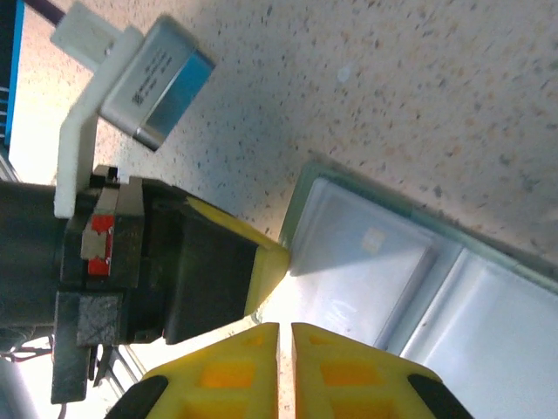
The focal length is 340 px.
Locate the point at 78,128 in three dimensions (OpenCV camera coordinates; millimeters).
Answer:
(-66, -28, 111)

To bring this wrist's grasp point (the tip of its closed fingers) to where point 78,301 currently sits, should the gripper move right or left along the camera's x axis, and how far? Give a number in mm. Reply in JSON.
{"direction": "left", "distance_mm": 63}

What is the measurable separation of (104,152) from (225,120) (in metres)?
0.164

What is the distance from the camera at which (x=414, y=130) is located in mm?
148

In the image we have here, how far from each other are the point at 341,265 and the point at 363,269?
0.036ft

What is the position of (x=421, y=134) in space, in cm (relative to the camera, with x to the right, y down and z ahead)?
(6.1, -3.4, 14.7)

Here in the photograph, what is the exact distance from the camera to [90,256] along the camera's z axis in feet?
0.344

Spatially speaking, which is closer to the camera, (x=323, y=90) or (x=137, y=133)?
(x=137, y=133)

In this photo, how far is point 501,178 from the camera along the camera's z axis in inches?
5.11

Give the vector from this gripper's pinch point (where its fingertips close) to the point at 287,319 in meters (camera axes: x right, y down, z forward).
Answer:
(0.002, 0.025, 0.096)

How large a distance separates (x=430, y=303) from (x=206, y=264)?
95 millimetres

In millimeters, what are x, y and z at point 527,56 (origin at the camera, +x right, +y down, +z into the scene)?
(90, -57, 123)

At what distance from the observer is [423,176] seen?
14.8cm

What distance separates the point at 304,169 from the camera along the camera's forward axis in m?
0.184

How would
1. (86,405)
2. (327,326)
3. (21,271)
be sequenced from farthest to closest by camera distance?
(86,405), (327,326), (21,271)

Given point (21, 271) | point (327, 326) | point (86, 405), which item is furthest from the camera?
point (86, 405)

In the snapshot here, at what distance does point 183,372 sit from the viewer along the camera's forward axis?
0.212ft

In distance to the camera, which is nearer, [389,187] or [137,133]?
[137,133]

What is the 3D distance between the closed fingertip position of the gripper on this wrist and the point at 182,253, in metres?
0.062

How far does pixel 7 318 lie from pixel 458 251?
0.551 feet

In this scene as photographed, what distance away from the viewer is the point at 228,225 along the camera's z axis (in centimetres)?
15.7

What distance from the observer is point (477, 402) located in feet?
0.439

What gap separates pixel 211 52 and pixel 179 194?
11.4cm

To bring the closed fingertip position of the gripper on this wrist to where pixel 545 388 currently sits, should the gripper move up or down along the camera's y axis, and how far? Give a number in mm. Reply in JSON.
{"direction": "down", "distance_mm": 28}

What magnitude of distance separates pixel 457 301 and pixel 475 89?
84 millimetres

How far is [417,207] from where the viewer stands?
5.90 inches

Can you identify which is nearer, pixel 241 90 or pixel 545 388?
pixel 545 388
